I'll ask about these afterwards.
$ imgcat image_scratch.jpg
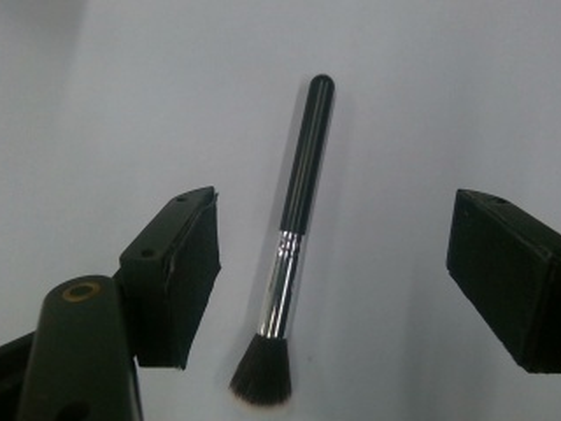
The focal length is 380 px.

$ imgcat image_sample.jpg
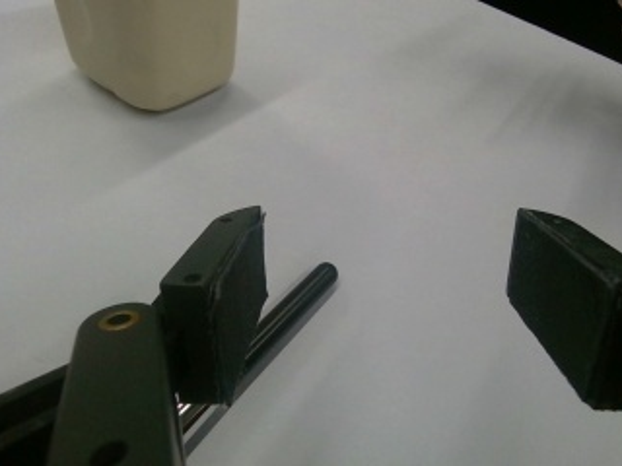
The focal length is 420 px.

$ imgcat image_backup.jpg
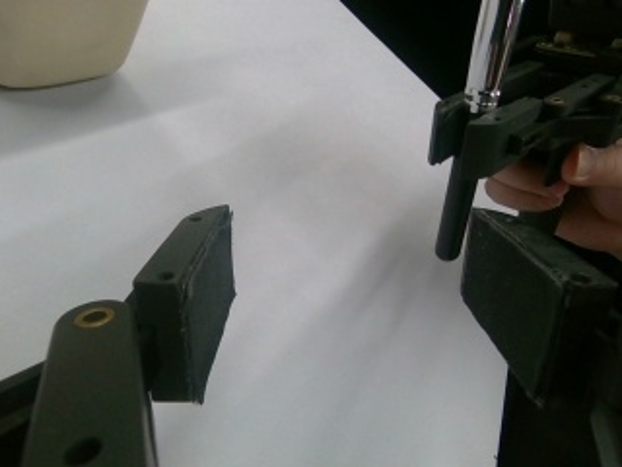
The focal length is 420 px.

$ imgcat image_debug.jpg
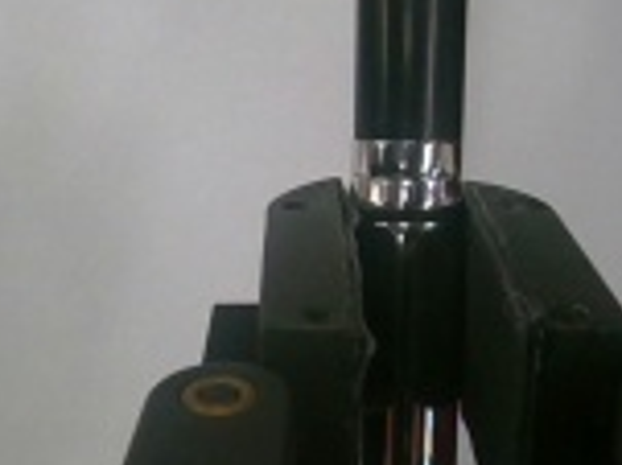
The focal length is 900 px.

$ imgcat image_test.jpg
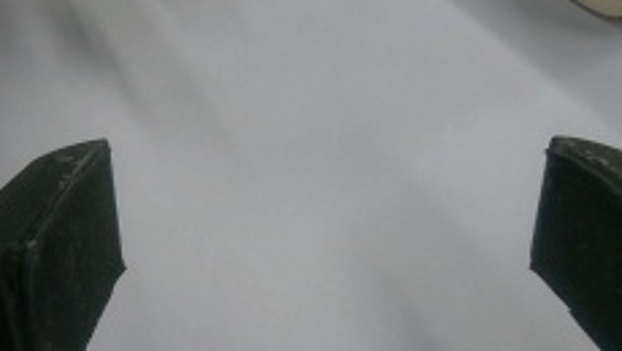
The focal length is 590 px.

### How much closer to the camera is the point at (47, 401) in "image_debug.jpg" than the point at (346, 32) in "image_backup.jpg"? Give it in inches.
11.7

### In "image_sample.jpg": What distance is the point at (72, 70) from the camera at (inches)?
11.2

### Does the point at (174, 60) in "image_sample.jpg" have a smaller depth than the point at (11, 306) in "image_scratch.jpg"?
No

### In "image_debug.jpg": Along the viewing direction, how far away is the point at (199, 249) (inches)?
7.8

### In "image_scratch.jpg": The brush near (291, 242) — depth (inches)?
6.7

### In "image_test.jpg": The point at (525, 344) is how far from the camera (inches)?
6.4

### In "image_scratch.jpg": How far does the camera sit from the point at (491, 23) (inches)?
7.5

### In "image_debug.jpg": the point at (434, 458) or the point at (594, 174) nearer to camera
point at (434, 458)

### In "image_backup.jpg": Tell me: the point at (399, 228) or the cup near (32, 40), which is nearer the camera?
cup near (32, 40)

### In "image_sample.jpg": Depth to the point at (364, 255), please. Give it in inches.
8.9

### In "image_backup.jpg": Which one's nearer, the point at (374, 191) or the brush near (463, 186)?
brush near (463, 186)

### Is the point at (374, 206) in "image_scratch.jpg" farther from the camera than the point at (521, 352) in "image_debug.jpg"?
Yes

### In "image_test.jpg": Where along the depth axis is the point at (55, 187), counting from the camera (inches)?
3.2

